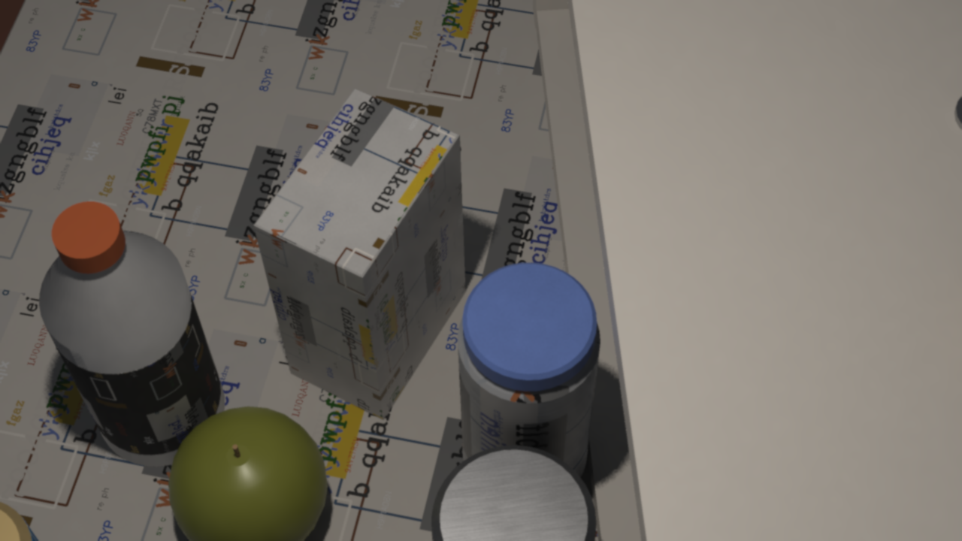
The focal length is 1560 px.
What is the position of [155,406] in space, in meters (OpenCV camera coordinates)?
(-0.161, 0.067, 0.771)

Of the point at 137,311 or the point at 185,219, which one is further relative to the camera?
the point at 185,219

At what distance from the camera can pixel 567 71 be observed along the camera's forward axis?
37.04 inches

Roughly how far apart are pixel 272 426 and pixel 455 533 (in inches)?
4.91

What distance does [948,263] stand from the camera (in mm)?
668

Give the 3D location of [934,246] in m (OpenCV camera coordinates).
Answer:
(0.195, -0.010, 0.673)

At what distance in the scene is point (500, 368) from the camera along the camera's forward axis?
689mm

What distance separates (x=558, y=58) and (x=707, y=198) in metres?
0.28

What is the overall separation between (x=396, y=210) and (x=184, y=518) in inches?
7.25

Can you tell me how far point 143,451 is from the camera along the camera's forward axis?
81.2 centimetres

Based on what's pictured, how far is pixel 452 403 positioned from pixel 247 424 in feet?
0.42

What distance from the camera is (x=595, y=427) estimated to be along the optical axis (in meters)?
0.82

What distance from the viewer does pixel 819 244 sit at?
67.4 centimetres

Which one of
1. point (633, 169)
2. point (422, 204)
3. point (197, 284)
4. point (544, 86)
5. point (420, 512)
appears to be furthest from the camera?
point (544, 86)

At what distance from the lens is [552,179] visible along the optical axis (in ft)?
3.02

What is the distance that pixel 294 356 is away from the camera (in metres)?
0.83

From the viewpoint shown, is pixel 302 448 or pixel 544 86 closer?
pixel 302 448
